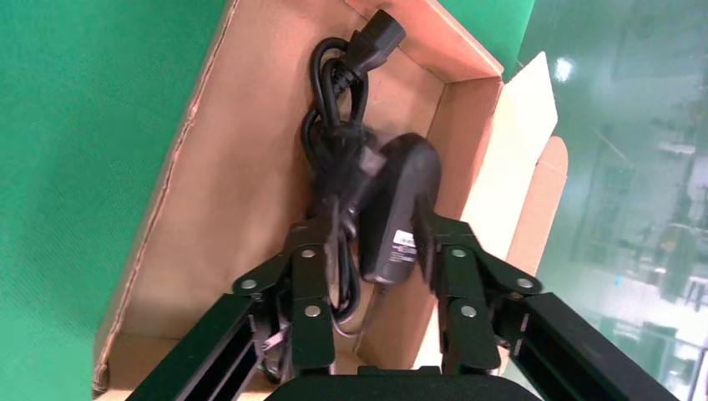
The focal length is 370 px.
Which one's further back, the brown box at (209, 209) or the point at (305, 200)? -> The point at (305, 200).
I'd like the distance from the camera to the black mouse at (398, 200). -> About 21.2 cm.
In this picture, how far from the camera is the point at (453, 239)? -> About 12.4 cm.
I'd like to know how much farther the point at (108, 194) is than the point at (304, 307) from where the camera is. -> About 7.3 cm.
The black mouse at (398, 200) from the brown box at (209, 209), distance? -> About 10.4 cm.
